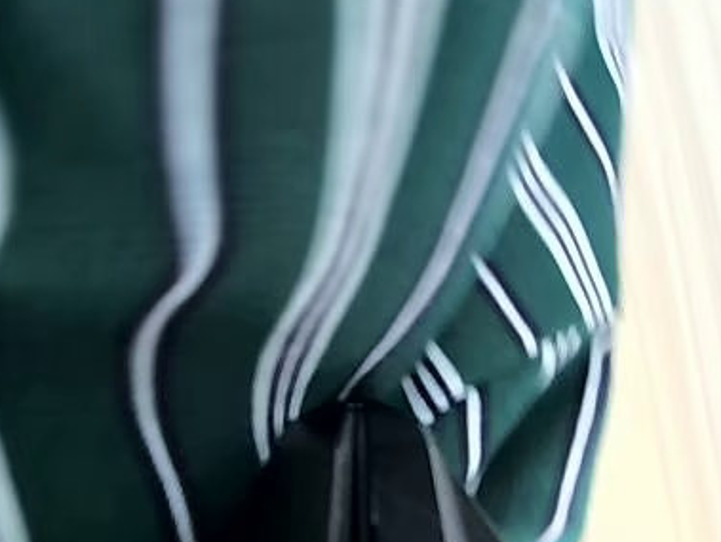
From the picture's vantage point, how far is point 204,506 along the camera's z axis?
6.8 centimetres

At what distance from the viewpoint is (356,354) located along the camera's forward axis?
0.292 ft

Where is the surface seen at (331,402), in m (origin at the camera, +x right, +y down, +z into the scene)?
(-0.004, 0.019, 0.083)

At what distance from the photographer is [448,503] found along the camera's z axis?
6.4 cm

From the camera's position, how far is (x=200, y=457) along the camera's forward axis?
0.229 feet

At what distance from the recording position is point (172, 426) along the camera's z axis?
0.069 meters

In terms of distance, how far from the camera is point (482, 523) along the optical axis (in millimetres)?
63

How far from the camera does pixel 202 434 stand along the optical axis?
7.1 cm

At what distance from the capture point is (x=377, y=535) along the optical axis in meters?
0.058

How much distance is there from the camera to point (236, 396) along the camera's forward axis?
0.074 m

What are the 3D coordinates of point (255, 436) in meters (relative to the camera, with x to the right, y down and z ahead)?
(-0.014, 0.022, 0.075)

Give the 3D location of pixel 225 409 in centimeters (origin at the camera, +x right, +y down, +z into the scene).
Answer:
(-1.8, 1.8, 7.3)
